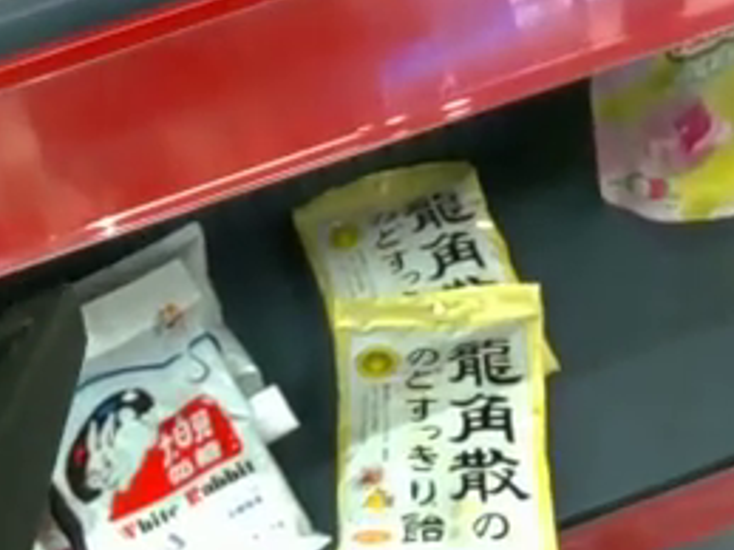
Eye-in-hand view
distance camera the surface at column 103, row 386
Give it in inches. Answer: 22.7 inches
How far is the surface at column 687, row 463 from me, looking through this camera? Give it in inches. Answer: 21.7 inches
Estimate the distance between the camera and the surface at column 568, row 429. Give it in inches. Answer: 22.6 inches
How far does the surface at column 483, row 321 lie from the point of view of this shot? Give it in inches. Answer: 23.7 inches
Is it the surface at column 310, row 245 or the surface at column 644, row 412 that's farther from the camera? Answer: the surface at column 310, row 245
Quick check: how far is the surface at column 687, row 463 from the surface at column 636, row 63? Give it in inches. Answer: 9.6 inches
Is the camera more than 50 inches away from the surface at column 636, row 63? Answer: no
